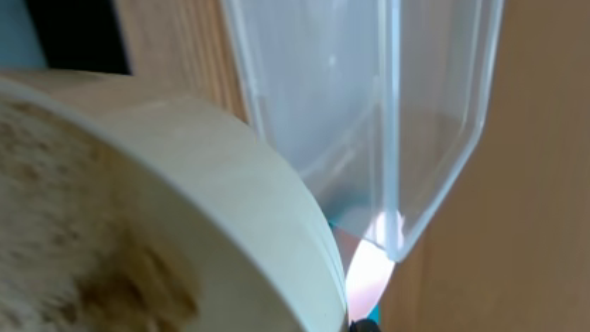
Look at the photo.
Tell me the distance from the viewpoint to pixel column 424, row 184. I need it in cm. 36.2 centimeters
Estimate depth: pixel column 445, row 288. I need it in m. 0.839 meters
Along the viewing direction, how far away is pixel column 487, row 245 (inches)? 28.4 inches
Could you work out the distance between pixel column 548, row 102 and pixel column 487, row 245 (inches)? 10.8 inches
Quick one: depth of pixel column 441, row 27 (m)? 0.387 meters
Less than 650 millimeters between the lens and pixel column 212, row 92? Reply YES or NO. YES
